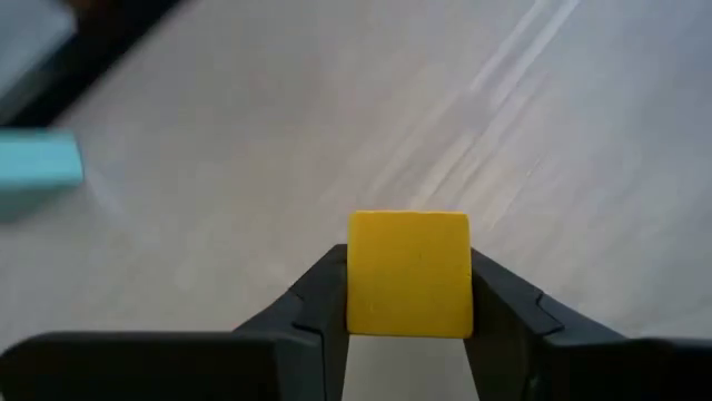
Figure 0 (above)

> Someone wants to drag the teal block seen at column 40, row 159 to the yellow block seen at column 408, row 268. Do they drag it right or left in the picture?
Right
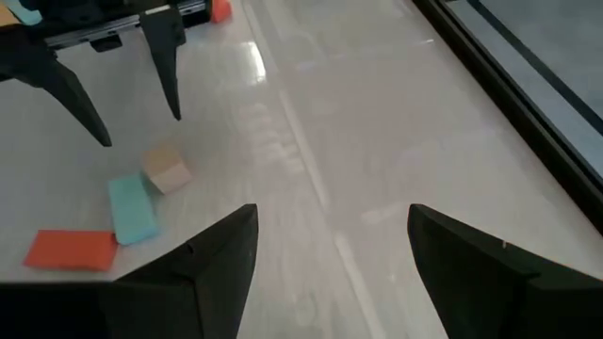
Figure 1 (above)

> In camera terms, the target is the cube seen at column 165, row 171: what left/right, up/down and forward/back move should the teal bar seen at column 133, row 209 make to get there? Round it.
Right by 3cm, then up by 3cm, then forward by 0cm
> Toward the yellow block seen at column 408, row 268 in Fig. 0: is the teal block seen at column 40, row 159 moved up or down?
Down
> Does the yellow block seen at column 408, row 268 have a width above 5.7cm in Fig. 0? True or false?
False
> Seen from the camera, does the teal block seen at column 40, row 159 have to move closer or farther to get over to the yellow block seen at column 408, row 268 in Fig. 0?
Closer
